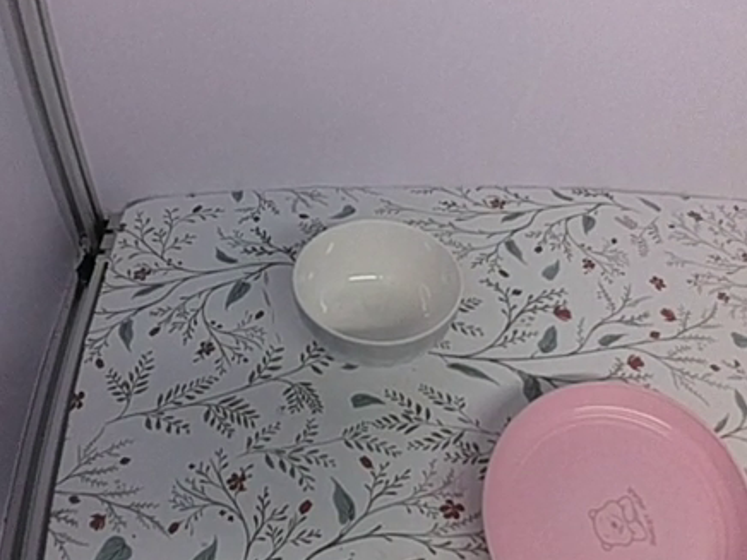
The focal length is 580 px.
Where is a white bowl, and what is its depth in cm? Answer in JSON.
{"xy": [376, 281], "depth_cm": 43.9}
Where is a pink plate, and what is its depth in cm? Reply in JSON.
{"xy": [612, 487], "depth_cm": 35.9}
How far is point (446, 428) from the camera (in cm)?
39.3
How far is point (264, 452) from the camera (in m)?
0.376
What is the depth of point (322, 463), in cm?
37.3
